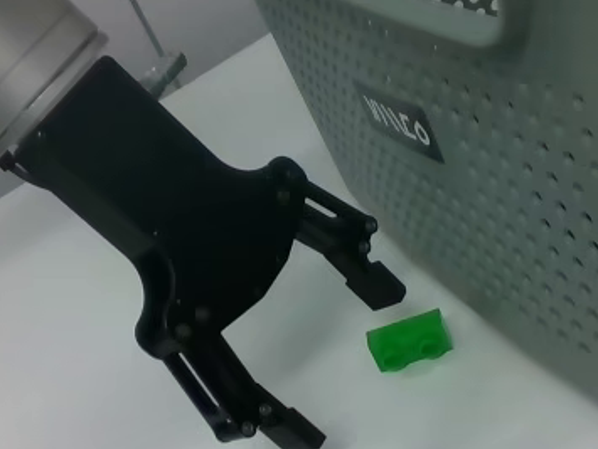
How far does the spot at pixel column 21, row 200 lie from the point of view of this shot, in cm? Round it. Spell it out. seventy centimetres
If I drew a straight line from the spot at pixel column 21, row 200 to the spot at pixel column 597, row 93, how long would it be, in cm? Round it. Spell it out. fifty-three centimetres
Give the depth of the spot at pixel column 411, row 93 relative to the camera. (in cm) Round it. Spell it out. thirty-two centimetres
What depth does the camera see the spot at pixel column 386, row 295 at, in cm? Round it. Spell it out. forty centimetres
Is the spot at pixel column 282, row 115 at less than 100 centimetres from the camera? yes
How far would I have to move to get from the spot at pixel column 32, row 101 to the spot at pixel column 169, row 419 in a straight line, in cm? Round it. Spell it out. nineteen centimetres
